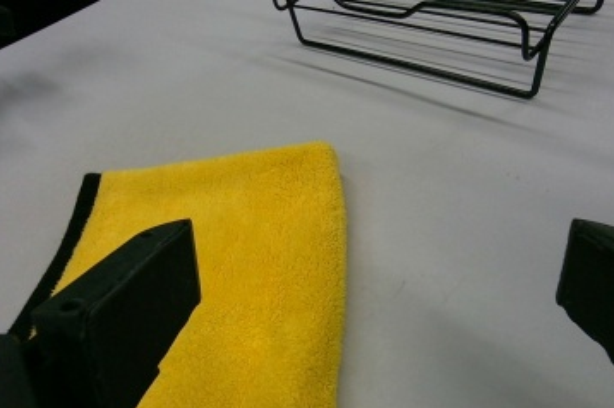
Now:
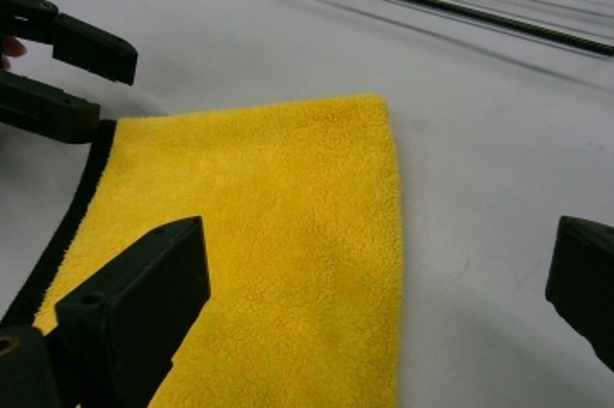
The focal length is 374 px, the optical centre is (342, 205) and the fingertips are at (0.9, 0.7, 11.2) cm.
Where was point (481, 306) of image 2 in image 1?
[414, 318]
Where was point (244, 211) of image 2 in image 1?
[210, 247]
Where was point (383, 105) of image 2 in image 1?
[330, 150]
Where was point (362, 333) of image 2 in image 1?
[304, 344]
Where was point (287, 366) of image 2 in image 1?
[242, 377]
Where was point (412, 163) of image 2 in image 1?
[359, 198]
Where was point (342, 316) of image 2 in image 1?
[289, 331]
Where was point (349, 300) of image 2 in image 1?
[295, 318]
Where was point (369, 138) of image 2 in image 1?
[318, 178]
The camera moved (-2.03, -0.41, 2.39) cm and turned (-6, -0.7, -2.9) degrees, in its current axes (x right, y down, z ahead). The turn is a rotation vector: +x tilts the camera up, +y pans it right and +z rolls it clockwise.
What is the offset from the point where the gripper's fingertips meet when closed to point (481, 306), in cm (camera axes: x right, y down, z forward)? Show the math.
In image 1: (414, 318)
Lens distortion: small
Corrected for the turn = (414, 318) rotated by (6, 0.7, 2.9) degrees = (412, 280)
Parallax in x = 412 - 481 = -69 px
Pixels from centre = 412 - 342 = 70 px
Depth = (focal length × move right - pixels from centre × move ahead) / parallax = (374 × (-2.03) - 70 × 2.39) / (-69) = (-759.22 - 167.3) / (-69) = -926.52 / (-69) = 13.4 cm
Right of the camera = (x - centre x) × depth / focal length = (481 - 342) × 13.4 / 374 = 5.0 cm
Down from the camera = (y - centre y) × depth / focal length = (306 - 205) × 13.4 / 374 = 3.6 cm
Offset = (right, down, depth) - fingertips = (5.0, 3.6, 13.4) - (0.9, 0.7, 11.2) = (4.1, 2.9, 2.2) cm
Between the fingers? no
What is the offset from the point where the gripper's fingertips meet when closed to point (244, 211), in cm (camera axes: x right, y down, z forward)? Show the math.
In image 1: (210, 247)
Lens distortion: small
Corrected for the turn = (210, 247) rotated by (6, 0.7, 2.9) degrees = (215, 201)
Parallax in x = 215 - 244 = -29 px
Pixels from centre = 215 - 342 = -127 px
Depth = (focal length × move right - pixels from centre × move ahead) / parallax = (374 × (-2.03) - (-127) × 2.39) / (-29) = (-759.22 - (-303.53)) / (-29) = -455.69 / (-29) = 15.7 cm
Right of the camera = (x - centre x) × depth / focal length = (244 - 342) × 15.7 / 374 = -4.1 cm
Down from the camera = (y - centre y) × depth / focal length = (211 - 205) × 15.7 / 374 = 0.3 cm
Offset = (right, down, depth) - fingertips = (-4.1, 0.3, 15.7) - (0.9, 0.7, 11.2) = (-5.0, -0.4, 4.5) cm
Between the fingers? no
